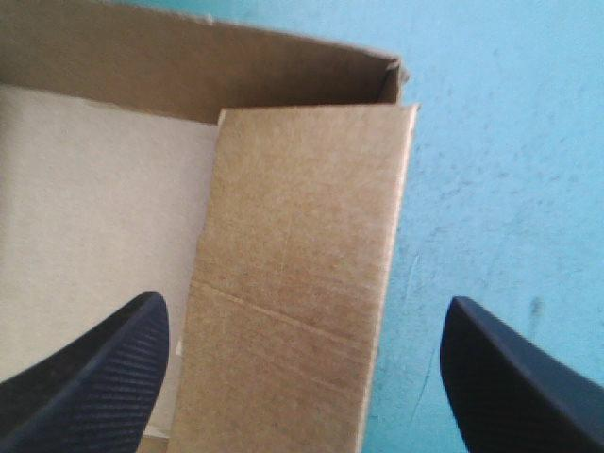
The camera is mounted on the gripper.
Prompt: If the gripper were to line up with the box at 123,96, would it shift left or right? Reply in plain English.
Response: To reach the box at 123,96, the hand has to go left.

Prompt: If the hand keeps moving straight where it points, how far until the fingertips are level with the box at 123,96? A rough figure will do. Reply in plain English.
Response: The gripper's remaining advance to be level with the box at 123,96 is 15 centimeters.

